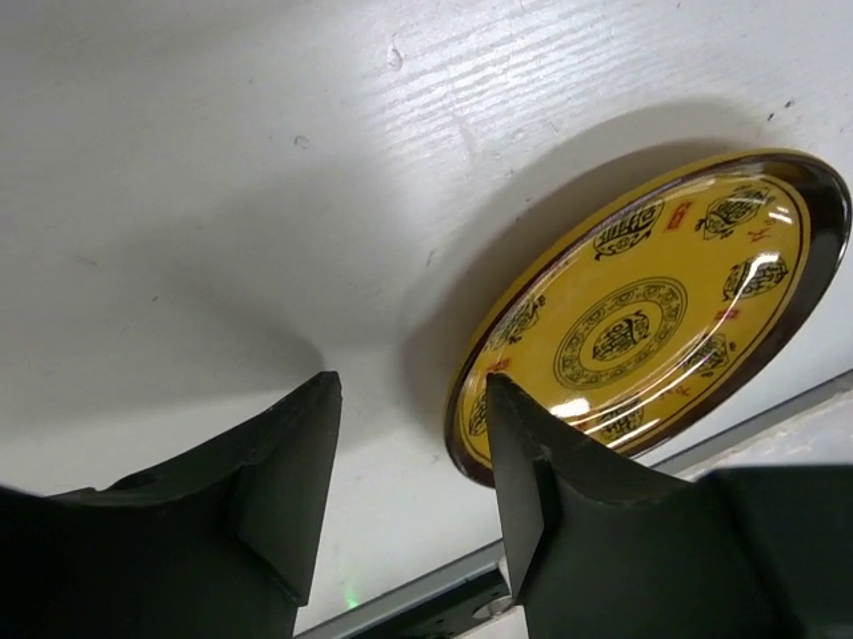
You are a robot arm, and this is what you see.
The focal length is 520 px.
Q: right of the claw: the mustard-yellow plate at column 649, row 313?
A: Yes
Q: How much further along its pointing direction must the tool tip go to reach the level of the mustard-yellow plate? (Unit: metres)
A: 0.038 m
